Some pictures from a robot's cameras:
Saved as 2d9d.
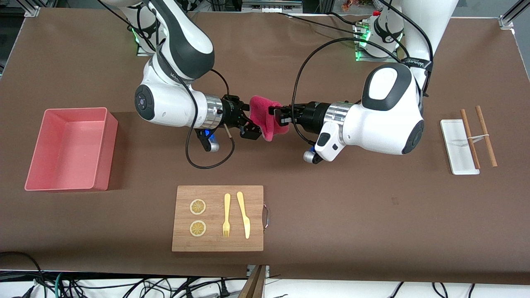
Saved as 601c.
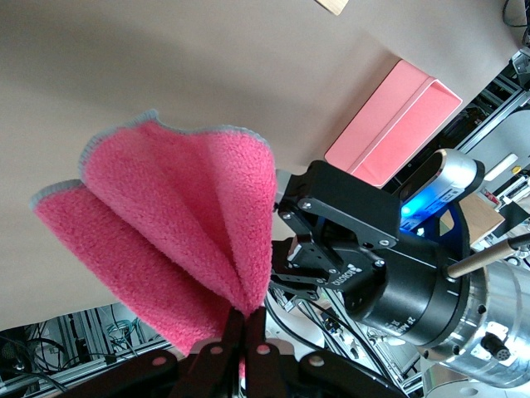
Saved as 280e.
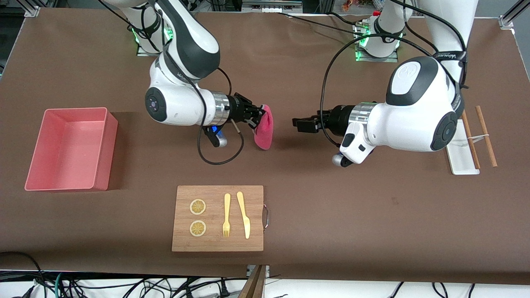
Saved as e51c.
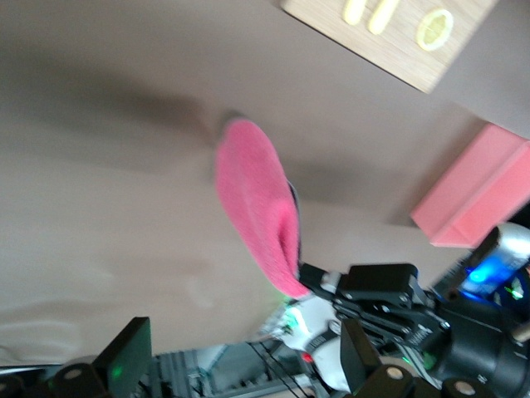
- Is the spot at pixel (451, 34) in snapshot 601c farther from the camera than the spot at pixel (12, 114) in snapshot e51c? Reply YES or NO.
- YES
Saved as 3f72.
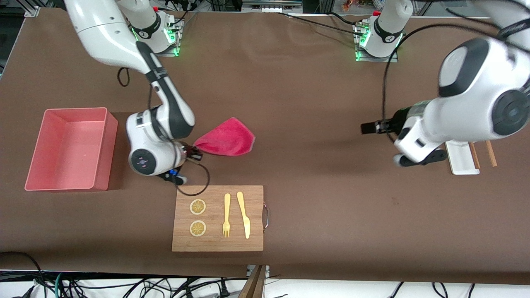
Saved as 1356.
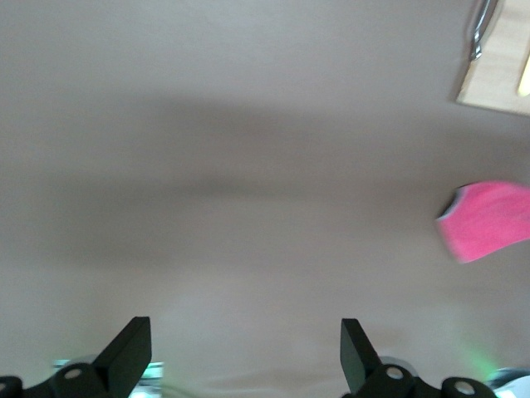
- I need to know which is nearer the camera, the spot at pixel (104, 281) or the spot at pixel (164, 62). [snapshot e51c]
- the spot at pixel (164, 62)
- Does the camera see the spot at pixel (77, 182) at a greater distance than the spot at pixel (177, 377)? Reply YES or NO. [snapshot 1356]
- NO
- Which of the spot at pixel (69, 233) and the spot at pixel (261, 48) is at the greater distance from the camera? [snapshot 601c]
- the spot at pixel (261, 48)
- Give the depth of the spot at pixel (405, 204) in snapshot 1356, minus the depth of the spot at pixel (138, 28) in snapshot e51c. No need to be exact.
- 0.19 metres
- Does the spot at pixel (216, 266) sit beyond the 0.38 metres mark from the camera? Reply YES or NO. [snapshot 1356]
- YES
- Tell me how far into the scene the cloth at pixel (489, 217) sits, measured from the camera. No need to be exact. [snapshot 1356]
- ~0.59 metres
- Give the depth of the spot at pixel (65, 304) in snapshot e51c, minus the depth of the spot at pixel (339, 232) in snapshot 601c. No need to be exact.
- 0.37 metres
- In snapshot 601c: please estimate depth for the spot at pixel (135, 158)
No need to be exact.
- ~0.15 metres
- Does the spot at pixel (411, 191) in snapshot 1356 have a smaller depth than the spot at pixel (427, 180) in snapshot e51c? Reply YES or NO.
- YES
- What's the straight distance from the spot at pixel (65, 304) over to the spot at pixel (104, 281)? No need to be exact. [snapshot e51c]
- ~0.09 metres
